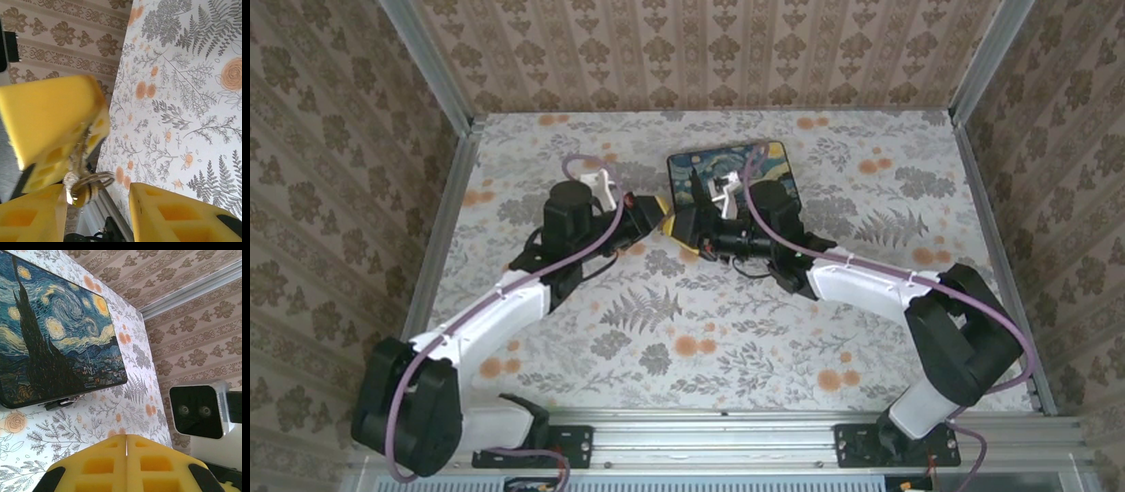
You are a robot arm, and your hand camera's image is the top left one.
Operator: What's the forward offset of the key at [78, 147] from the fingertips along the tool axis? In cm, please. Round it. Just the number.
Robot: 1
